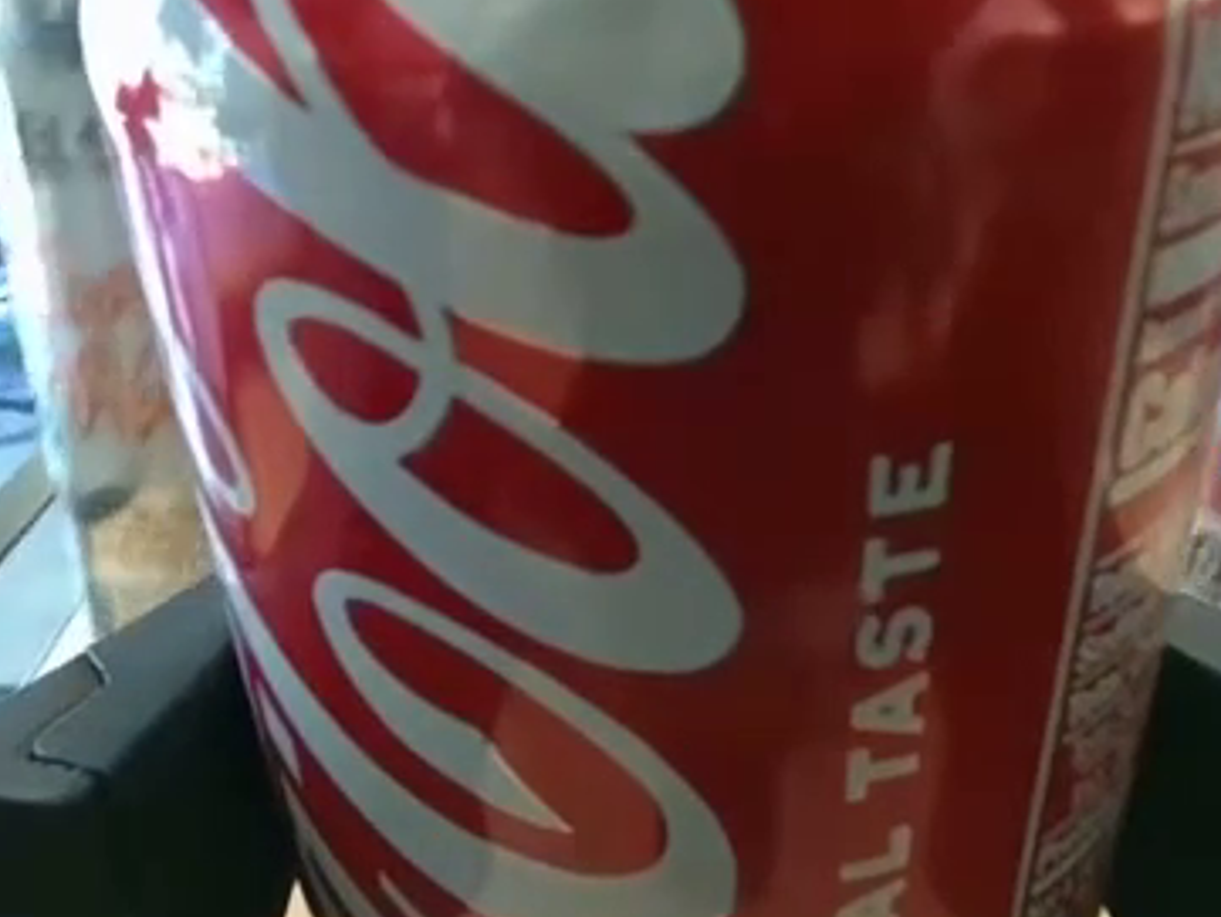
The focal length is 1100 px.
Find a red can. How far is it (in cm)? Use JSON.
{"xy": [698, 103], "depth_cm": 3.9}
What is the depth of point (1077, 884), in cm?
6.8
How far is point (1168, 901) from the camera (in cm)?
8.2
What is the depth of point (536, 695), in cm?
5.2
